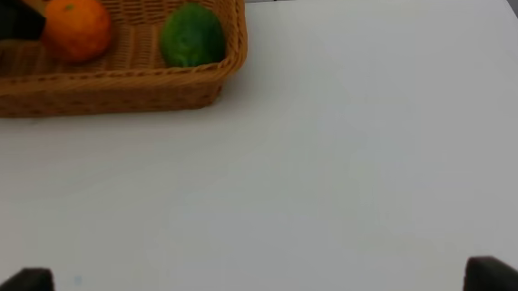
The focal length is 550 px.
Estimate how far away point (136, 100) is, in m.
0.52
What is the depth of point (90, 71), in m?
0.57
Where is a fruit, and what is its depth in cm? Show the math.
Location: (191, 34)
Opposite edges: (161, 34), (223, 34)
Size in pixels = 223 - 161 = 62 px
Physical size ~ 6.0 cm
Distance from the camera = focal length * physical size / size in pixels = 550 * 6.0 / 62 = 53.2 cm
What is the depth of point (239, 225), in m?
0.44
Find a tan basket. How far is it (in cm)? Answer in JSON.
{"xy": [16, 82], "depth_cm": 47.9}
